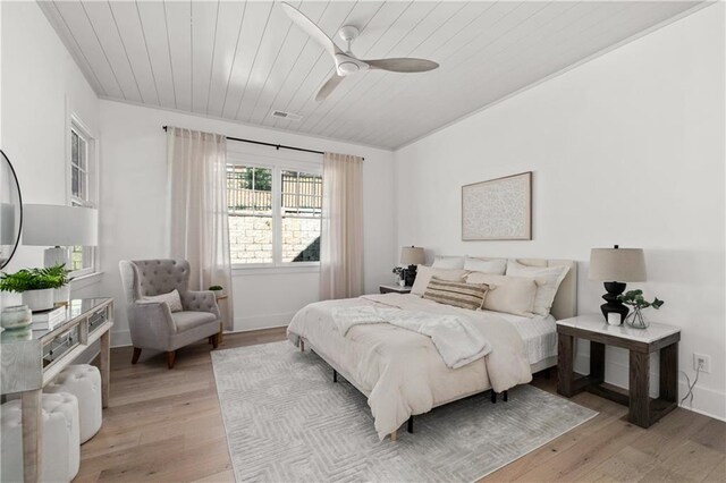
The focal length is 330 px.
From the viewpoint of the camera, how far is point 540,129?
3.48m

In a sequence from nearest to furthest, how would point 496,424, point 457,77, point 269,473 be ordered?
point 269,473 → point 496,424 → point 457,77

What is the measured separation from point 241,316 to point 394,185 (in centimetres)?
334

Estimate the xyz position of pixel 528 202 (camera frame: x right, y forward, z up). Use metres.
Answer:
(1.80, 3.58, 0.43)

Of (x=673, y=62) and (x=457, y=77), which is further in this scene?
(x=457, y=77)

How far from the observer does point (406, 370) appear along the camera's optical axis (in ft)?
6.75

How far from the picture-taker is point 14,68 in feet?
6.64

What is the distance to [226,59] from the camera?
3.03 metres

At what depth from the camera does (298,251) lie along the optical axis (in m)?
5.15

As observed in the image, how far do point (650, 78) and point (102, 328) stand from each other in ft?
15.2

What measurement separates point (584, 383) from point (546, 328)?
0.51 m

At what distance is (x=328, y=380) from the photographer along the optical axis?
117 inches

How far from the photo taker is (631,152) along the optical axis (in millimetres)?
2787

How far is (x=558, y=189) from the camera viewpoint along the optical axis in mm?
3330

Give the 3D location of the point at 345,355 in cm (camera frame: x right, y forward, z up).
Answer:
(-13, 252, -88)

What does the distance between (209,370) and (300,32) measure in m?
3.18

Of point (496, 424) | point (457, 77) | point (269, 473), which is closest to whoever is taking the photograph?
point (269, 473)

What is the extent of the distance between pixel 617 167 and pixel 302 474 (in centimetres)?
338

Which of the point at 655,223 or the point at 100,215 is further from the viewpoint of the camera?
the point at 100,215

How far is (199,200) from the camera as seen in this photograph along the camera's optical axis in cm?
426

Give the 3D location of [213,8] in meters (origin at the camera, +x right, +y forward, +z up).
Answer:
(-1.08, 2.37, 1.68)

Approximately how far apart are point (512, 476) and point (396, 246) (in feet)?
14.0

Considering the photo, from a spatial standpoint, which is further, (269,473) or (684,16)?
(684,16)
